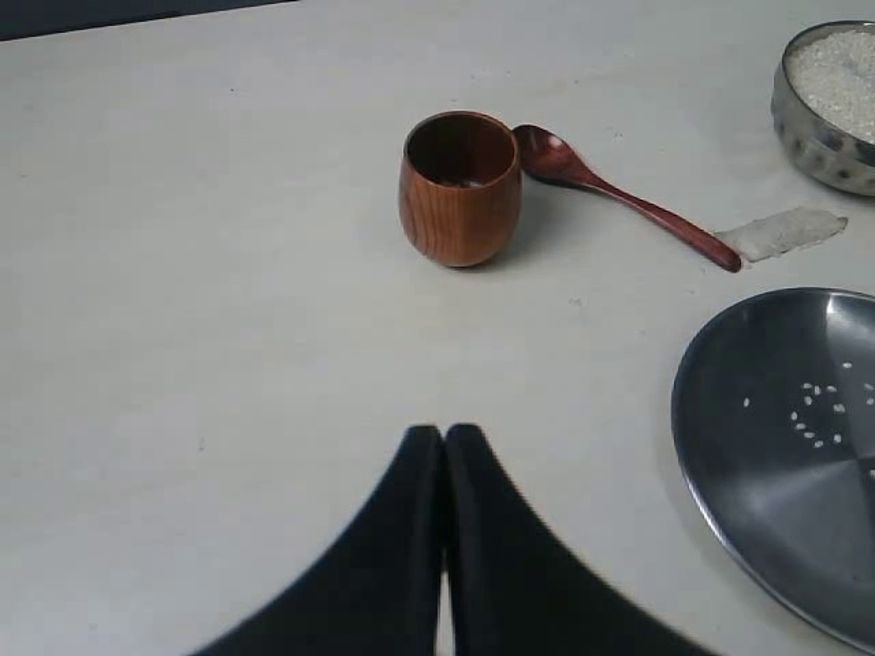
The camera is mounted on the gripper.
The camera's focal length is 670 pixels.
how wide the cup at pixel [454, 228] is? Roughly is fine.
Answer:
7 cm
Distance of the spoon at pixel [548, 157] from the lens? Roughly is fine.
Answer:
Maybe 47 cm.
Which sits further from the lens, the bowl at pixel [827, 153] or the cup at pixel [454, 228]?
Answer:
the bowl
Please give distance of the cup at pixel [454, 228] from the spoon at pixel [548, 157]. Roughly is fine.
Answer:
The distance is about 13 cm.
